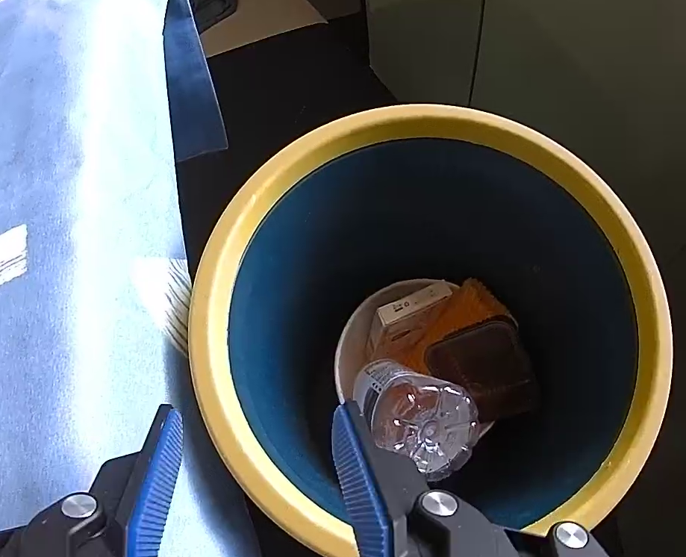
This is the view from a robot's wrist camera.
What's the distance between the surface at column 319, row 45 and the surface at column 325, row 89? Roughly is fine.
Straight line: 21 centimeters.

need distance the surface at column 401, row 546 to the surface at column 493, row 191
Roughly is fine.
Roughly 23 centimeters.

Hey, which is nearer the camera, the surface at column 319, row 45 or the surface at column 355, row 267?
Closer: the surface at column 355, row 267

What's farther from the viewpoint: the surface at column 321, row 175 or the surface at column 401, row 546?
It would be the surface at column 321, row 175.

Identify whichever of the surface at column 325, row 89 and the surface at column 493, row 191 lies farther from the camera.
The surface at column 325, row 89 is more distant.

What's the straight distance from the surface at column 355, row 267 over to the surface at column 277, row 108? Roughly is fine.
~92 centimeters

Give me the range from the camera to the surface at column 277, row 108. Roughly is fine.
The surface at column 277, row 108 sits about 111 centimeters away.

